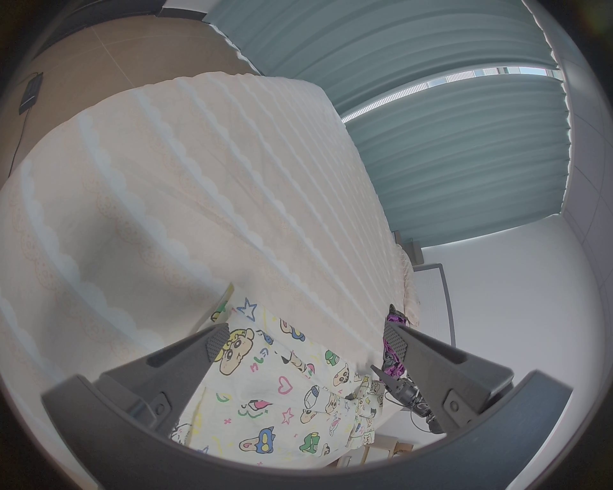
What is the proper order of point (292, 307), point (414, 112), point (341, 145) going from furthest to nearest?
point (414, 112) → point (341, 145) → point (292, 307)

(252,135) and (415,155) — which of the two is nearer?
(252,135)

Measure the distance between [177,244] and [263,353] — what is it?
137mm

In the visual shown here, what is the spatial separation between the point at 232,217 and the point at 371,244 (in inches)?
24.55

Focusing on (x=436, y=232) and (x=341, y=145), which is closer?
(x=341, y=145)

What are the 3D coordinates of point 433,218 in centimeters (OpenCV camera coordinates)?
(142.6, -29.9, 156.0)

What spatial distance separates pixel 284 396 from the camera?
0.15m

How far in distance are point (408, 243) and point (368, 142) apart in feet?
4.30

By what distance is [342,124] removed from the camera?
85.6cm

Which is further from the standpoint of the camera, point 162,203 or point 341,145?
point 341,145

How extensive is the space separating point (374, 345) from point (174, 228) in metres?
0.63

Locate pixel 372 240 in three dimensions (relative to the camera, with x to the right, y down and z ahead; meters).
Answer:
(0.304, -0.021, 0.721)

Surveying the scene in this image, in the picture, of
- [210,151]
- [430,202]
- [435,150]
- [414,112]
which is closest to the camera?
[210,151]

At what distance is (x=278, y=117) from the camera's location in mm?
317

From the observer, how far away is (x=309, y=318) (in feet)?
0.83

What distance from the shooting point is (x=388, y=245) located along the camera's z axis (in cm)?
108.7

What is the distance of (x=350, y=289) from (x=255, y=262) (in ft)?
0.96

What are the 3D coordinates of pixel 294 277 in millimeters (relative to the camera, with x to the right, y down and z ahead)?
(-17, 49, 248)

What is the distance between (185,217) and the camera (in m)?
0.14

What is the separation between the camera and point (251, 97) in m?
0.25

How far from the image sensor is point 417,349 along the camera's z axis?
0.197 ft

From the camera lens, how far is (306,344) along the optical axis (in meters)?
0.23

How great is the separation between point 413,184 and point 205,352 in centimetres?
180.4
